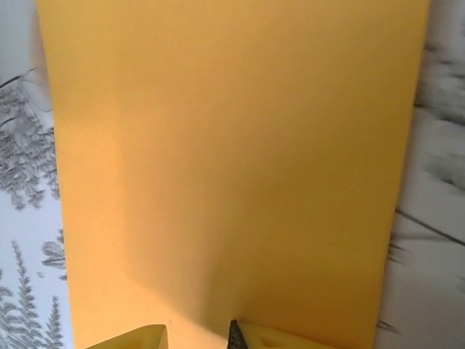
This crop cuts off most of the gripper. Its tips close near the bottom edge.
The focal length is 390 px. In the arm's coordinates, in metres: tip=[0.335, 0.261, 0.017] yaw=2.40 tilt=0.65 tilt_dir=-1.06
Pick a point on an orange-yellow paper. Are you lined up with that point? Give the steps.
Orange-yellow paper: at (232, 93)
Spot straight below the gripper: (213, 331)
Gap right in the picture ≈ 0.006 m
Gap up in the picture ≈ 0.058 m
Picture right, in the arm's axes = (cos(yaw), sin(yaw)) = (cos(2.40), sin(2.40)) = (-0.737, 0.675)
Picture up, in the arm's axes = (-sin(yaw), cos(yaw)) = (-0.675, -0.737)
Move = gap right × picture right + gap up × picture up = 0.006 × (-0.737, 0.675) + 0.058 × (-0.675, -0.737) = (-0.044, -0.039) m
Goal = tip + move = (0.335, 0.261) + (-0.044, -0.039) = (0.291, 0.222) m
Distance to move = √((-0.044)² + (-0.039)²) = 0.059 m
Lined up (within 0.02 m)? 0.059 ≥ 0.02, so no
